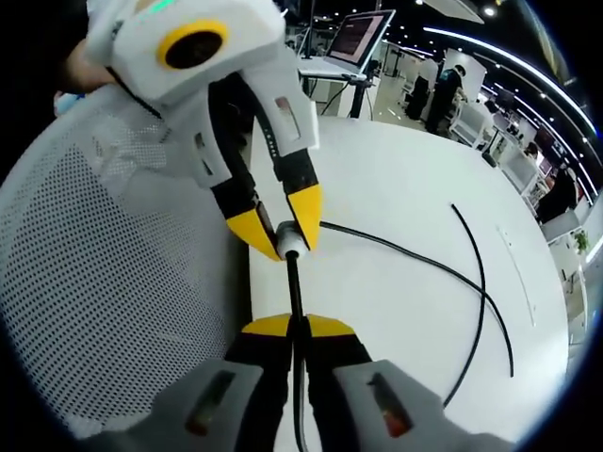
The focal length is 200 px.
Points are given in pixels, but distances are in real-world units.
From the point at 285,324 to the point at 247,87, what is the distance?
0.410 ft

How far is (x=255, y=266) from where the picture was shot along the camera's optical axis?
22.4 centimetres

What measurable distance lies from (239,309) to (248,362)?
0.154 meters

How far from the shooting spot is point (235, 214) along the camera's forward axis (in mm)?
117

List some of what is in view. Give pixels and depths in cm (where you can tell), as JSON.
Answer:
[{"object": "gland", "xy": [290, 247], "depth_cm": 12.9}, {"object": "cable", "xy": [293, 287]}]

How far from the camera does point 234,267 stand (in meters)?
0.229

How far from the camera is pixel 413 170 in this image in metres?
0.391

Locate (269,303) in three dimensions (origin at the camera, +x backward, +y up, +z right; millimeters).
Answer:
(-200, -81, -34)

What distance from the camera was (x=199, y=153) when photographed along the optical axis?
94 mm

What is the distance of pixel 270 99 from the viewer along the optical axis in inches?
3.41

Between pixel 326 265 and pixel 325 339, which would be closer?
pixel 325 339

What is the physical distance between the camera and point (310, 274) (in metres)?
0.226

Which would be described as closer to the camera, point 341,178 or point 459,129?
point 341,178

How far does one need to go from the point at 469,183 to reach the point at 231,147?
0.628 metres

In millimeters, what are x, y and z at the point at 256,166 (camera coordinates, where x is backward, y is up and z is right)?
(-336, 110, -81)

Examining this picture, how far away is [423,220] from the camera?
298 millimetres

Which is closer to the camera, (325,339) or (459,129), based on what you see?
(325,339)

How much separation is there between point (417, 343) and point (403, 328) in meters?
0.030
